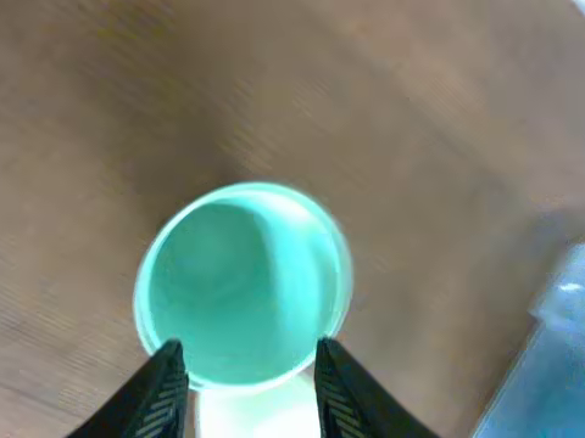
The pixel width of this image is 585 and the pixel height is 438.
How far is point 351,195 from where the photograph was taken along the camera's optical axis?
0.828 feet

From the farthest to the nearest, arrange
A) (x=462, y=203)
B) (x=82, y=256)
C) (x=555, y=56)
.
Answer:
1. (x=555, y=56)
2. (x=462, y=203)
3. (x=82, y=256)

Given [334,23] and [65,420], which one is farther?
[334,23]

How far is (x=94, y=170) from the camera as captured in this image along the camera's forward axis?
0.636 feet

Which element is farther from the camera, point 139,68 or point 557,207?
point 557,207

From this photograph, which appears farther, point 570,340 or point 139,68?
point 570,340

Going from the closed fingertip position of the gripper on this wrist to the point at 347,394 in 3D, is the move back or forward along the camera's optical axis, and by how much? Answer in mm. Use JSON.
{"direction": "back", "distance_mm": 27}

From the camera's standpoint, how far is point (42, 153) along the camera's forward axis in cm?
18.4

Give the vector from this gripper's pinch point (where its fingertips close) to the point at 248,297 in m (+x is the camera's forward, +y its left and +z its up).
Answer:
(0.126, 0.015, -0.010)

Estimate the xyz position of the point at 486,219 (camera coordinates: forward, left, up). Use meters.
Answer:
(0.296, -0.138, -0.001)

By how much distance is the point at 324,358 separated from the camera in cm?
8.5

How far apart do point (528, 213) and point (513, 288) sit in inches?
2.27

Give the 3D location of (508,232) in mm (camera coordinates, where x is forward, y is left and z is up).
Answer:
(305, -158, -10)

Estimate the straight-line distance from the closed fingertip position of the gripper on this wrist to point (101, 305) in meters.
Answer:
0.140

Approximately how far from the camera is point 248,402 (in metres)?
0.235

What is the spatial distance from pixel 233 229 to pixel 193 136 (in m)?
0.056

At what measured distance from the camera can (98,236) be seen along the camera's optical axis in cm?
19.7

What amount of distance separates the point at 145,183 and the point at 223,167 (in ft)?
0.142

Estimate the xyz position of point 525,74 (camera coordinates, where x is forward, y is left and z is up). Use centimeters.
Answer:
(29.9, -16.7, 10.4)

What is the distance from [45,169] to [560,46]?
0.358 metres

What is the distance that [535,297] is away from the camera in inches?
12.62

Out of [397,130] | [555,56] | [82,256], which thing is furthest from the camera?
[555,56]

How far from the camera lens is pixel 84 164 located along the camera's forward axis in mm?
192

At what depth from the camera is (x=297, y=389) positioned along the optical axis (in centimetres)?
24.8

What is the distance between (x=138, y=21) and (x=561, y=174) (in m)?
0.317

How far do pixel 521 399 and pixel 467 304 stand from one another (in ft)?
0.313

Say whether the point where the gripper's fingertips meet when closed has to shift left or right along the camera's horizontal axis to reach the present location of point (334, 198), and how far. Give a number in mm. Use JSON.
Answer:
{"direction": "right", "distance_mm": 35}
